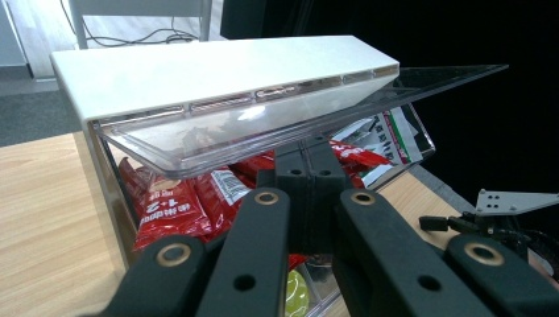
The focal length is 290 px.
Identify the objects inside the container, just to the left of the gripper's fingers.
They are shiny red packets with white printing on them.
What's the distance to the point at 382,77 from the camera position in m?
0.267 m.
What depth would a depth sensor at the camera report for the point at 182,297 in m?
0.049 m.
Work out how far the red snack packets at 168,205 is from the camera's viewpoint. Measure in m.
0.120 m.
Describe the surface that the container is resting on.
It rests on a light-coloured tabletop with a wood-grain look.
closer one? the point at 179,208 / the point at 394,116
The point at 179,208.
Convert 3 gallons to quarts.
12 quarts
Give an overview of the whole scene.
A black gripper reaches towards a white-topped container with a clear flap, which holds several red packets and a few other items. The container sits on a light wood-look table. Part of a chair and some cables are visible behind it, and the upper right is very dark.
